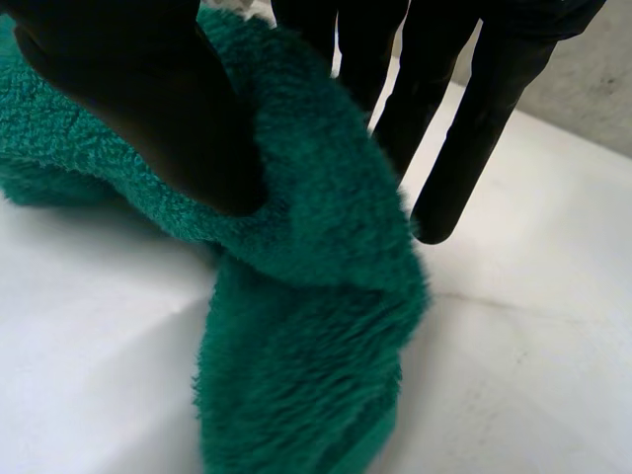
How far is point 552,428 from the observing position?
0.144 metres

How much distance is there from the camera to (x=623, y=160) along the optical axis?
513 millimetres

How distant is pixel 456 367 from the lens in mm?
155

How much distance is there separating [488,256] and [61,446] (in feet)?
0.707

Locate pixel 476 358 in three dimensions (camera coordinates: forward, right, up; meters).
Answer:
(0.162, 0.068, -0.052)

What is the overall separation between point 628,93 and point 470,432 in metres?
0.583

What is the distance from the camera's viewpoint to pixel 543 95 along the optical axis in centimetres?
57.1

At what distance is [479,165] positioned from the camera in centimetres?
12.8

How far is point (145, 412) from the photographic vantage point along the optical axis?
0.120 metres

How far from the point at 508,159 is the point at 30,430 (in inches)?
15.62

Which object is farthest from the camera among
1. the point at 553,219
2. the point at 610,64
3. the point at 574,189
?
the point at 610,64

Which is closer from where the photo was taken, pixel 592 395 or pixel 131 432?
pixel 131 432

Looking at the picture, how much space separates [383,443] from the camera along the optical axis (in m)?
0.123

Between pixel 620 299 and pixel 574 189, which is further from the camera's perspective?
pixel 574 189

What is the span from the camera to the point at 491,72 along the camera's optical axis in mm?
110

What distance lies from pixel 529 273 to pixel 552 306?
0.025m

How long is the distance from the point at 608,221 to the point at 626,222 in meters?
0.022

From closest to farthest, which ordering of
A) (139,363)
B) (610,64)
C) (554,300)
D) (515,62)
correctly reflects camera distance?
(515,62)
(139,363)
(554,300)
(610,64)

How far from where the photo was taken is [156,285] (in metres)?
0.157

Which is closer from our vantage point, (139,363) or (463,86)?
(139,363)

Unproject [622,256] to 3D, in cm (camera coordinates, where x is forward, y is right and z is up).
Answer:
(27.0, 21.8, -1.6)

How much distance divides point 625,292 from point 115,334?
27.6 cm

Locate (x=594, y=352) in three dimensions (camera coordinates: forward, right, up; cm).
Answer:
(18.3, 13.4, -5.6)
